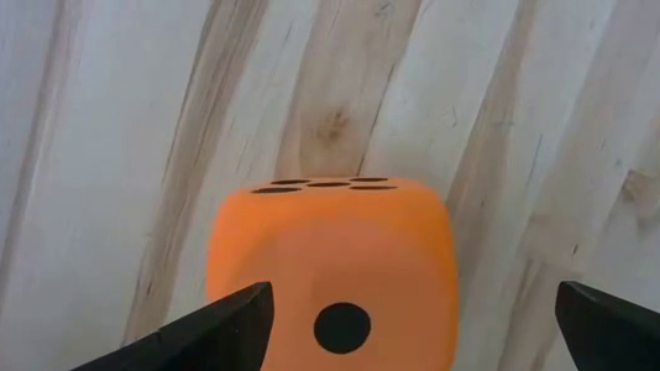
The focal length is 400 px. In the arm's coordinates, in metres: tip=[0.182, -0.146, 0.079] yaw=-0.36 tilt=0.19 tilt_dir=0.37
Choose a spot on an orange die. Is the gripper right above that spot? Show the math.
Orange die: at (341, 239)
Going straight down, the gripper lands at: (407, 276)
Gap right in the image: about -0.020 m
Gap up in the image: about 0.013 m
Image right, in the arm's axes = (cos(yaw), sin(yaw)) = (cos(-0.36), sin(-0.36)) = (0.936, -0.352)
Image up, in the arm's axes = (-sin(yaw), cos(yaw)) = (0.352, 0.936)
Move = gap right * image right + gap up * image up = -0.020 * (0.936, -0.352) + 0.013 * (0.352, 0.936) = (-0.014, 0.019) m
Target = tip + move = (0.182, -0.146) + (-0.014, 0.019) = (0.168, -0.127) m
Distance to move = sqrt((-0.014)^2 + 0.019^2) = 0.024 m
Lined up (within 0.02 m)? 0.024 >= 0.02, so no
